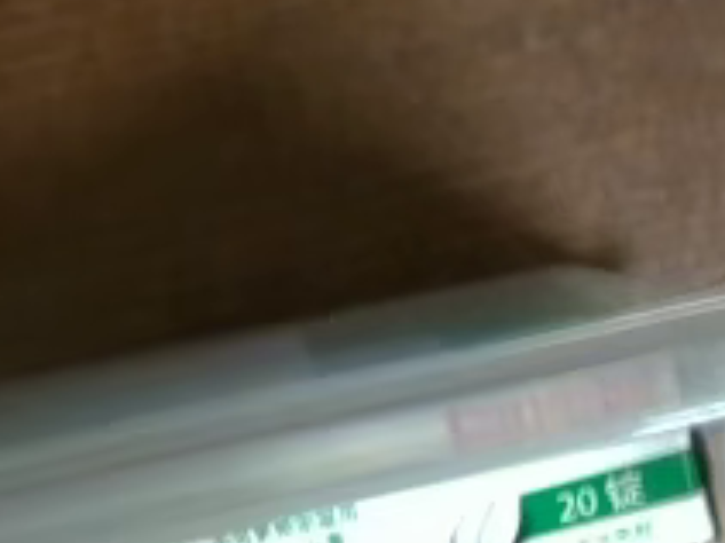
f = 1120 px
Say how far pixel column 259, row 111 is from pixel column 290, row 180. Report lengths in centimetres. Straight line: 1.1 centimetres.
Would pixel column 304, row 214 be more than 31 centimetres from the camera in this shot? no
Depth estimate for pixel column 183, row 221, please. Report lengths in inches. About 6.5 inches from the camera.
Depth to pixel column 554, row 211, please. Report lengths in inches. 6.8 inches from the camera.
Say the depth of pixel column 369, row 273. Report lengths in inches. 6.6 inches or so.
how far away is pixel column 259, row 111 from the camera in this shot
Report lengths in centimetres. Roughly 16.4 centimetres from the viewpoint.
